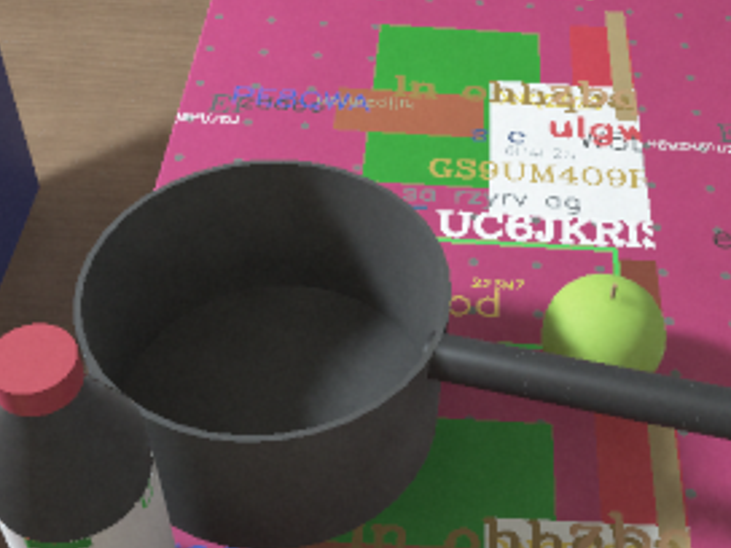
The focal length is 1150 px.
1. From the camera, how far is the pot @ x=318, y=339? Roughly is fine. Spell it out.
Sixty-three centimetres
2. farther from camera: the bottle @ x=79, y=498 or point x=76, y=100?
Point x=76, y=100
3. Distance of point x=490, y=329 relative to the pot @ x=318, y=339? Roughly is fine. Spell it out.
Nine centimetres
4. checking depth order, point x=657, y=157 or point x=589, y=382 nearer the camera?
Point x=589, y=382
